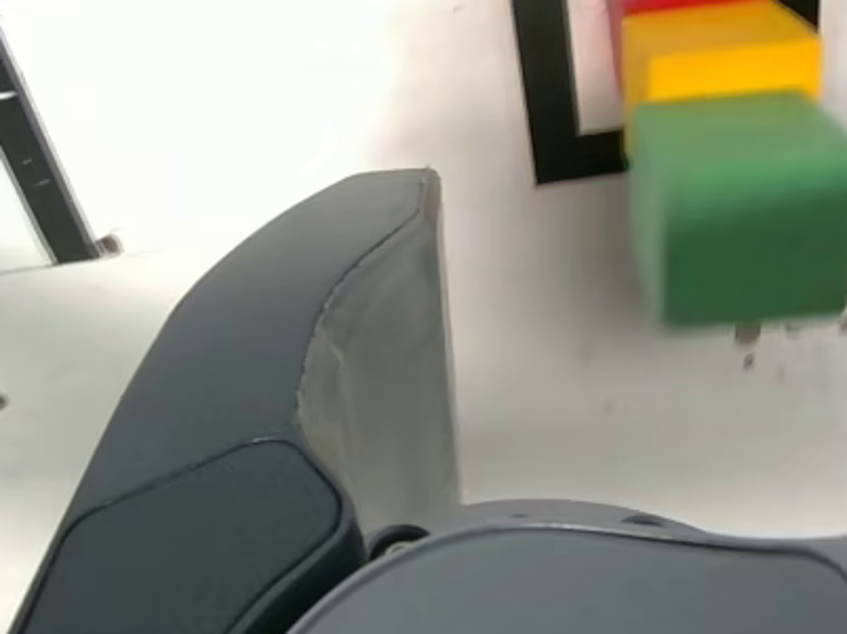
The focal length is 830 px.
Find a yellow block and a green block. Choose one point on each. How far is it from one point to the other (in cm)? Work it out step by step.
Yellow block: at (715, 51), depth ≈ 19.2 cm
Green block: at (746, 188), depth ≈ 17.1 cm
Gap across the image ≈ 3.4 cm
Depth gap = 19.2 - 17.1 = 2.1 cm
Total distance = √(gap across the image² + depth gap²) = √(3.4² + 2.1²) = 4.0 cm
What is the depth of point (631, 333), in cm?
32.8
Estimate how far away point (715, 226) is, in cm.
17.6
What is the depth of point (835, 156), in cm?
16.8
